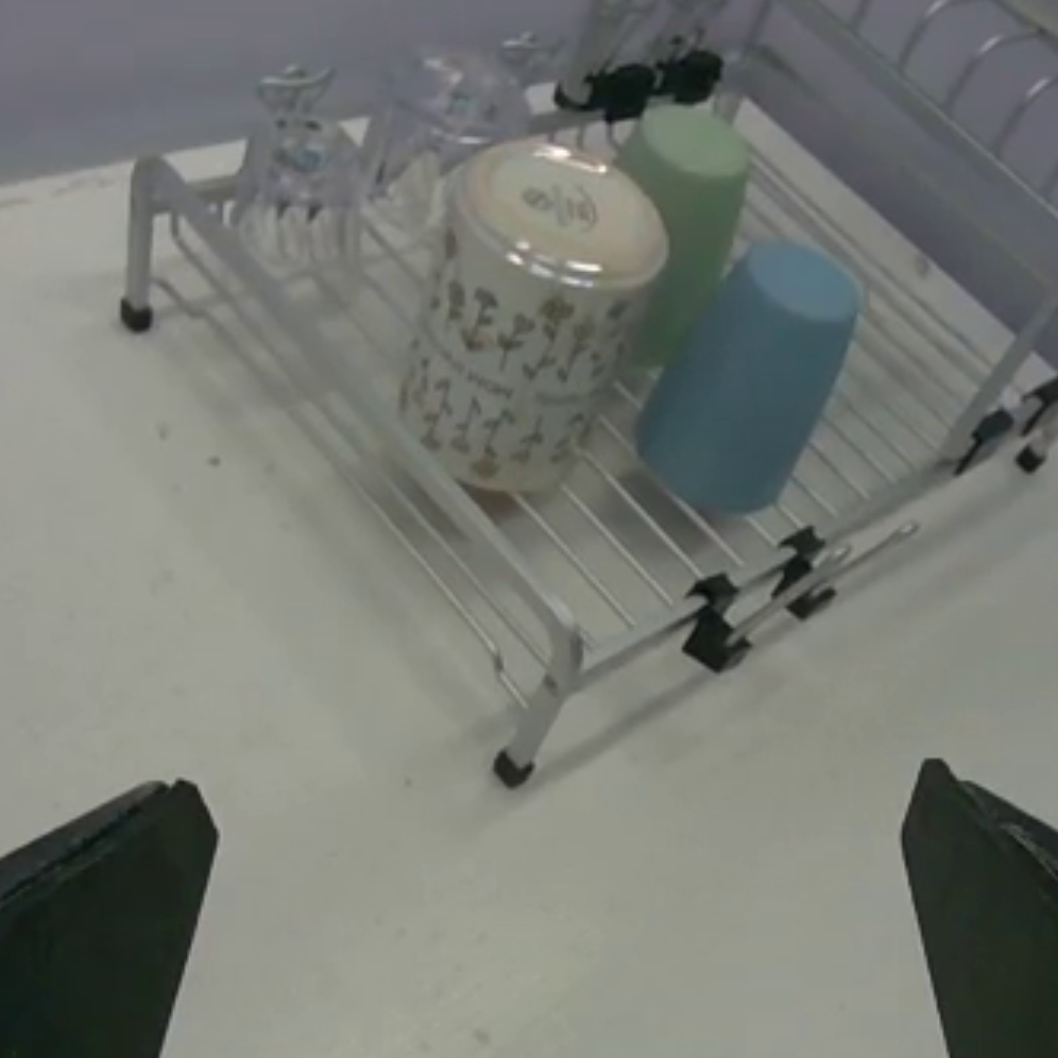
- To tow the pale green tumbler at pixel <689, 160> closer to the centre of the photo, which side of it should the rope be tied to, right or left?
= left
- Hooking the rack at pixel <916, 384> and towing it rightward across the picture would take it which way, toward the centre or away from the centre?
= away from the centre
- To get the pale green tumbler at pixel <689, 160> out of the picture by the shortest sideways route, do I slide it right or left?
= right
